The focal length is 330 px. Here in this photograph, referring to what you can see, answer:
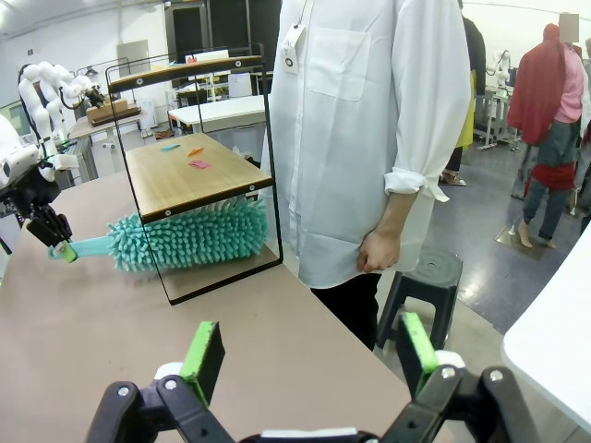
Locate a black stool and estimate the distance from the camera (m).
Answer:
(430,276), 1.177 m

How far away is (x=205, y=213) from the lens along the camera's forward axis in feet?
1.835

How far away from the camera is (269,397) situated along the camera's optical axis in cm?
35.6

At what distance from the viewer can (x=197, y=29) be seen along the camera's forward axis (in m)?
5.472

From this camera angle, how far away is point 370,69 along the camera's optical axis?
0.534 metres

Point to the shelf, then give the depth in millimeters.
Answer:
[189,175], 534 millimeters

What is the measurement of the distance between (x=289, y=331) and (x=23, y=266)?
65.8cm

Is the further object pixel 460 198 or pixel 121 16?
pixel 121 16

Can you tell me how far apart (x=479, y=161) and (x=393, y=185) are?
3.286m

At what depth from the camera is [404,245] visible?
69.5cm

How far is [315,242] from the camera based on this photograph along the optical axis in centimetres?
73.8

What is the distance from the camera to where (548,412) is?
0.864 metres

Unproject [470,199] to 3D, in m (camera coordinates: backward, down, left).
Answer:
(-2.477, -0.251, -1.450)

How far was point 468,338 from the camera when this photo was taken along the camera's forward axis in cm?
131.8

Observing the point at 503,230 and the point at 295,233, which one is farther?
the point at 503,230

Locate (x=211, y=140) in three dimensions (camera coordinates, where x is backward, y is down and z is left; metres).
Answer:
(-0.712, -0.201, 0.188)

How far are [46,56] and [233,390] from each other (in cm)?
647.6

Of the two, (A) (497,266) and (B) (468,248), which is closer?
(A) (497,266)

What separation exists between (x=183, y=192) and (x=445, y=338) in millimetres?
1311
